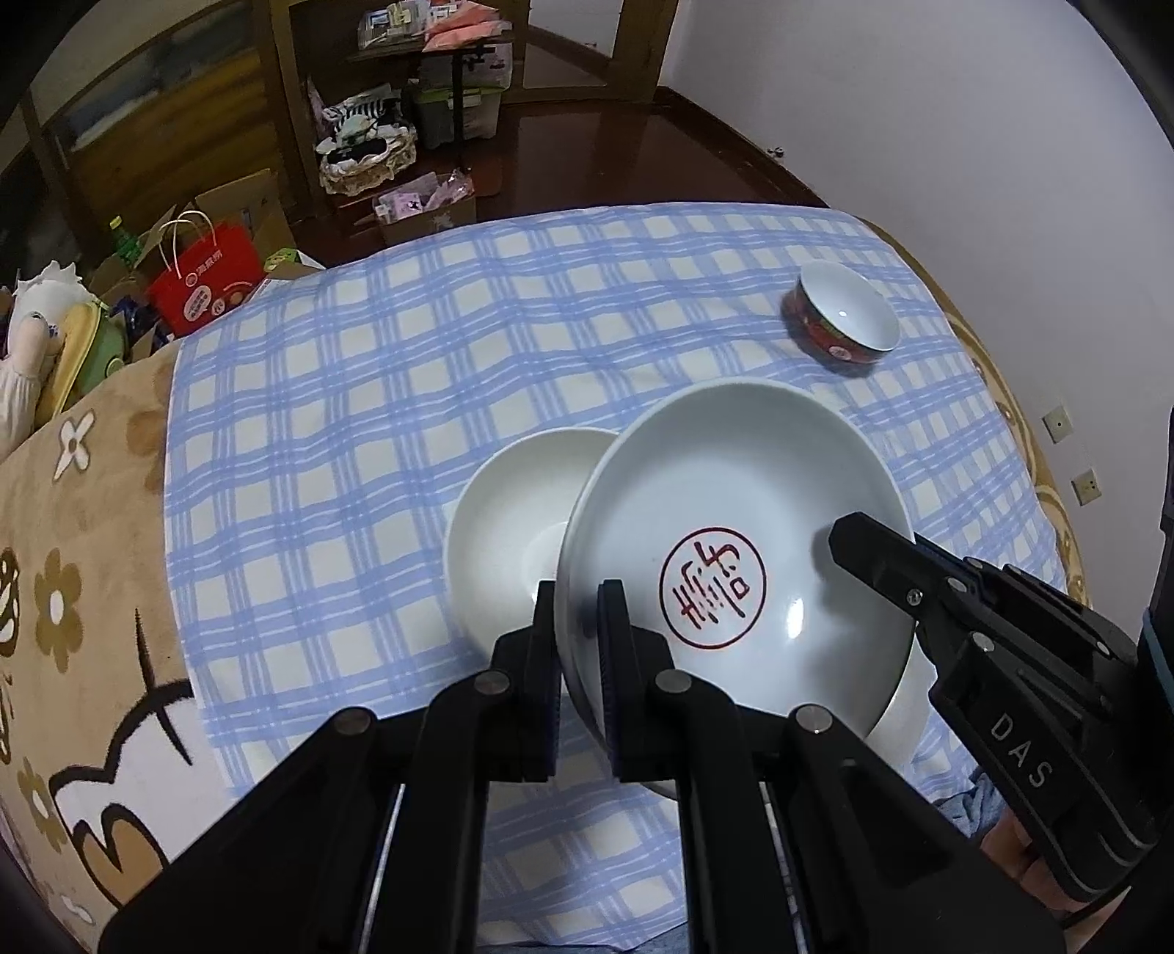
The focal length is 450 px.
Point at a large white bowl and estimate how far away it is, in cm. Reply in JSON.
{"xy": [727, 488], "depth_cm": 14.5}
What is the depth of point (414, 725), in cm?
7.1
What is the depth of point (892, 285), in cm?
43.1
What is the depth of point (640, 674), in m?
0.084
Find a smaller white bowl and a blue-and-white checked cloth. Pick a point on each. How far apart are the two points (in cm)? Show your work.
Smaller white bowl: at (503, 541), depth ≈ 24.4 cm
Blue-and-white checked cloth: at (336, 412), depth ≈ 29.9 cm
Difference across the image ≈ 16.3 cm
Depth difference = 29.9 - 24.4 = 5.5 cm
Distance = √(difference across the image² + depth difference²) = √(16.3² + 5.5²) = 17.2 cm
